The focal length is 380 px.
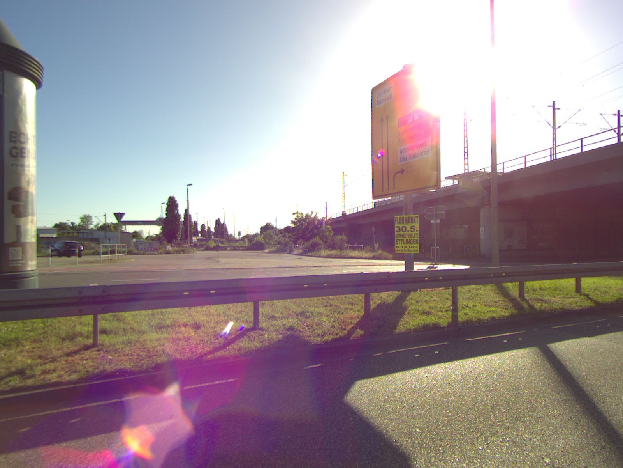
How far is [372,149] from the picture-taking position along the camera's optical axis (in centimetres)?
1065

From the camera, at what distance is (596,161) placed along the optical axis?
2503cm

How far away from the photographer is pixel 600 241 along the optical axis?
40.9 metres

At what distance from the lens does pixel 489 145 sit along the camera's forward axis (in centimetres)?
1133

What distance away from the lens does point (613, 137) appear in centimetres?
2246

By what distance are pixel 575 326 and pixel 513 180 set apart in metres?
31.0

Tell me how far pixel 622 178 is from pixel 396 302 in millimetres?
27256

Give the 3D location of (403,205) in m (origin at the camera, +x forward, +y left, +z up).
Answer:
(55.21, -13.15, 3.94)

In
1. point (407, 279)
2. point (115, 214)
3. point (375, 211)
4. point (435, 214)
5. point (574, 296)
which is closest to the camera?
point (407, 279)

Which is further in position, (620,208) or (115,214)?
(620,208)

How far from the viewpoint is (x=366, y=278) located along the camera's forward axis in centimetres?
593

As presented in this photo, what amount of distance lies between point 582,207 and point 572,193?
880cm

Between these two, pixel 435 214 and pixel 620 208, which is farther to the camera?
pixel 620 208

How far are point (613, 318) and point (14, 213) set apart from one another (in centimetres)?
1068

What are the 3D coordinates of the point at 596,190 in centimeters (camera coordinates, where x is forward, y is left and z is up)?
(3215, -2366, 345)

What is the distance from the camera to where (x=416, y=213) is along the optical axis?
57.5 m

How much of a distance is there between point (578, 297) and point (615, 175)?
71.9 ft

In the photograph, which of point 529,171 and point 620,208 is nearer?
point 529,171

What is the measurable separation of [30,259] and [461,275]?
318 inches

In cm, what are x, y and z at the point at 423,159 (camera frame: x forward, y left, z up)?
(887, -259, 165)

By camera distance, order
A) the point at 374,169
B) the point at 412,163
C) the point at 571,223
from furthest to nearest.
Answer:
1. the point at 571,223
2. the point at 374,169
3. the point at 412,163

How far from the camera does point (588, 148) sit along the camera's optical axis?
23.8m

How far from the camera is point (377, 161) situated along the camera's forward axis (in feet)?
34.1
